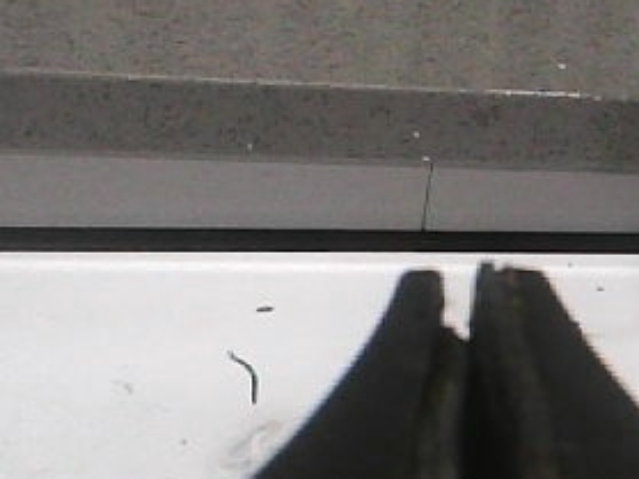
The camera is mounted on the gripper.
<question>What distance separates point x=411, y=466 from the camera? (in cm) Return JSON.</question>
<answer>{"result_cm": 8.2}</answer>
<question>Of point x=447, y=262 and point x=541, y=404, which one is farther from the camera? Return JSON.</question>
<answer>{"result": "point x=447, y=262"}</answer>
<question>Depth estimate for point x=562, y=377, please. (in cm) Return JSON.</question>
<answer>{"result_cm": 9.4}</answer>
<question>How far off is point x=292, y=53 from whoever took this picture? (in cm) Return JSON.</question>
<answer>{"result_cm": 54.2}</answer>
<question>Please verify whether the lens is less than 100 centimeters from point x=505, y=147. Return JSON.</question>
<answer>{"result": true}</answer>
